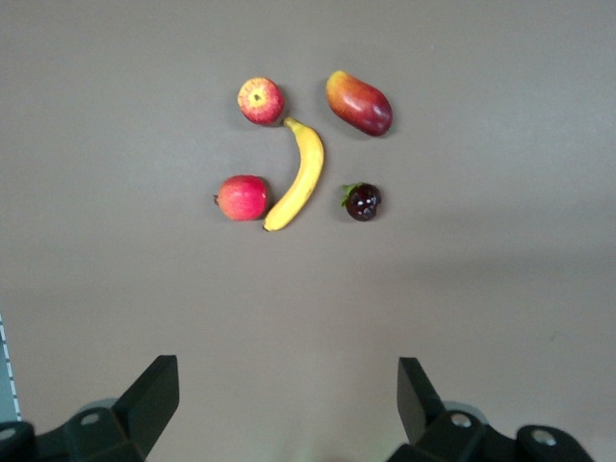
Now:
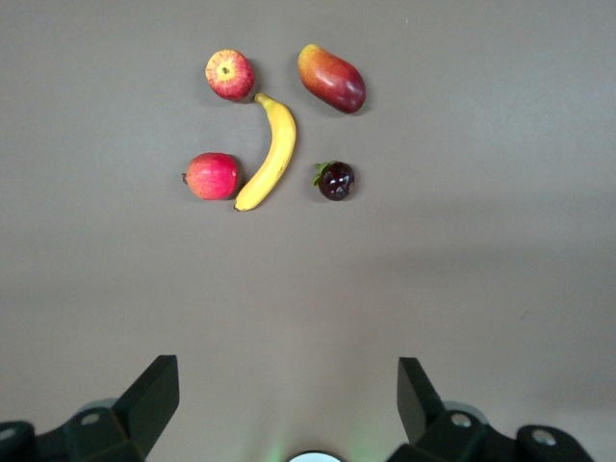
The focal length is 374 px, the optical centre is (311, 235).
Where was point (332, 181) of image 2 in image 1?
[359, 202]
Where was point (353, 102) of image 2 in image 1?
[380, 125]
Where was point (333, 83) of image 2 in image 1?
[360, 107]
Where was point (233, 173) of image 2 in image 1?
[263, 195]
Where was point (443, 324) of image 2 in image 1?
[470, 344]
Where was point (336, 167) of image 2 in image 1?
[363, 189]
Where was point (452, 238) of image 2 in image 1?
[479, 258]
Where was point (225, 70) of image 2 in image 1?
[257, 97]
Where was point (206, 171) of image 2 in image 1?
[237, 194]
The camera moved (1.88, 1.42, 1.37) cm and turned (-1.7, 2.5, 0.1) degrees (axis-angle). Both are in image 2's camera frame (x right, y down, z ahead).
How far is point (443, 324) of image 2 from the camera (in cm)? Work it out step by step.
In image 1: (470, 344)
Lens distortion: small
Without the rotation = (470, 344) rotated by (1.7, -2.5, -0.1) degrees = (450, 330)
Disparity in x = 450 − 443 = 7 px, too small to triangulate
Estimated depth ≈ 66.2 cm
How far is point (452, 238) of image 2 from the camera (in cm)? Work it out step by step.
In image 1: (479, 258)
Lens distortion: small
Without the rotation = (479, 258) rotated by (1.7, -2.5, -0.1) degrees = (460, 246)
Disparity in x = 460 − 452 = 8 px, too small to triangulate
Estimated depth ≈ 63.2 cm
